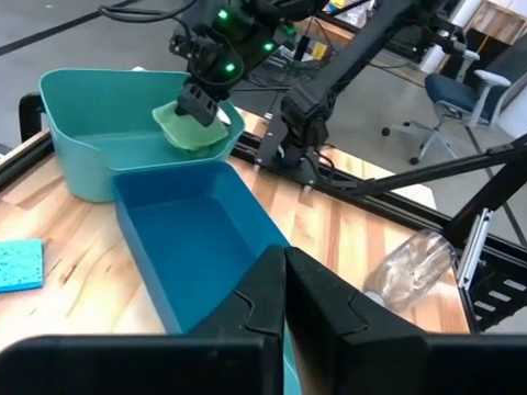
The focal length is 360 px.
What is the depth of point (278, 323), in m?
0.062
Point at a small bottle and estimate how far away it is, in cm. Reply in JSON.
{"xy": [413, 267], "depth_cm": 53.3}
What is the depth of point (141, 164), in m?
0.597
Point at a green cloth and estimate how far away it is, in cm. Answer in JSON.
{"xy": [191, 136], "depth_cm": 59.3}
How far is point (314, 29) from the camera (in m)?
1.678
